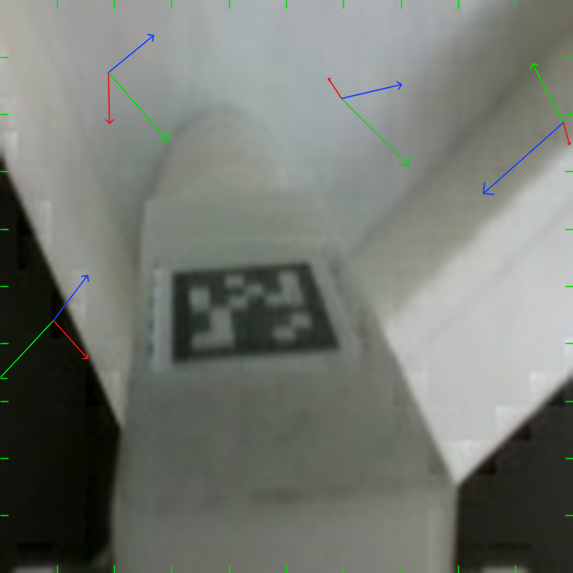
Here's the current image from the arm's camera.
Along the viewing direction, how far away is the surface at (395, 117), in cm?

roughly 15.4 cm

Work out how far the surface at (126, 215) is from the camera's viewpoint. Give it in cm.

roughly 14.9 cm

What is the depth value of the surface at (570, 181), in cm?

roughly 13.6 cm

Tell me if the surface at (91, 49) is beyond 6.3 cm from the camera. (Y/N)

Y

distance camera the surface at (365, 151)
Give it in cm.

roughly 15.5 cm

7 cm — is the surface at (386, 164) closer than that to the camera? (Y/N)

N

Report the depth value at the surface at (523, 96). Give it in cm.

roughly 15.4 cm

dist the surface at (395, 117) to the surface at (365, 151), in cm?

roughly 0.8 cm

